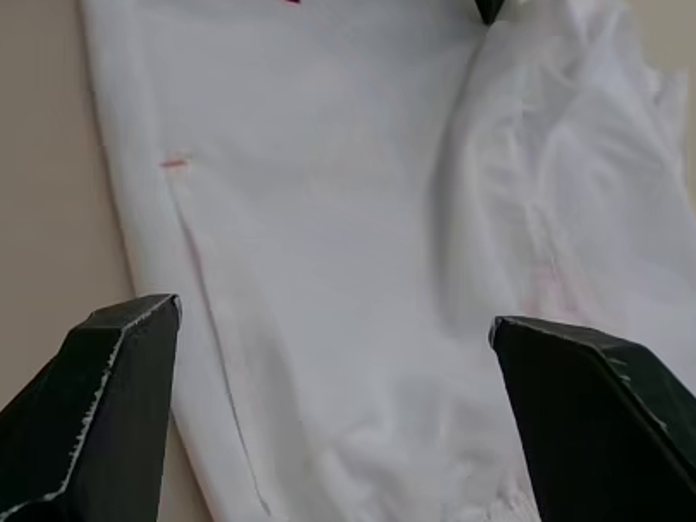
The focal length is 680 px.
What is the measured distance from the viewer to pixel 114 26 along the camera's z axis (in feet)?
0.93

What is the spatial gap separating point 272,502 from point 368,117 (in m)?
0.20

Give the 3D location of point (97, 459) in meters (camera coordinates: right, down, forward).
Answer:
(-0.023, 0.018, 0.061)

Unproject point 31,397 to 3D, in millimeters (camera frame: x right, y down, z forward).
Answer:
(-31, 13, 64)

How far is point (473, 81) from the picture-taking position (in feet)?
1.32

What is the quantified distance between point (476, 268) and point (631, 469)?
0.28 meters

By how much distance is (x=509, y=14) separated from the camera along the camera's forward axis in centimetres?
42.2

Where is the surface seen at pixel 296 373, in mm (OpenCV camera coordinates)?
(-20, 43, 258)

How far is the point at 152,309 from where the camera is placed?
0.281ft

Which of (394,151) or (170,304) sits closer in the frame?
(170,304)

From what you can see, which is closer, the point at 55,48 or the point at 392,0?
the point at 55,48

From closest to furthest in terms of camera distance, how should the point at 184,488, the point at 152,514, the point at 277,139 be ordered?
the point at 152,514, the point at 184,488, the point at 277,139

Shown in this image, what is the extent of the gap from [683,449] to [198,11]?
29.9 cm

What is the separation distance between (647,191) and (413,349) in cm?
22.5

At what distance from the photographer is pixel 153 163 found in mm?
262

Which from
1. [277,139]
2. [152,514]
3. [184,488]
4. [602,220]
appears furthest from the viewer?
[602,220]

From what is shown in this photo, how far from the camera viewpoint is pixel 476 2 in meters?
0.41

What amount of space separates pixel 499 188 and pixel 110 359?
32.8 cm

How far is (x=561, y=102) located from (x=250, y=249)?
24.4 cm

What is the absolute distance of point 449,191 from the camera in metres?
0.36

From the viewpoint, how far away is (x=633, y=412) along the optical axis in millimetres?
69

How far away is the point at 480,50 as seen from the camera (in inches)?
16.41

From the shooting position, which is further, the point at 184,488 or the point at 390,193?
the point at 390,193
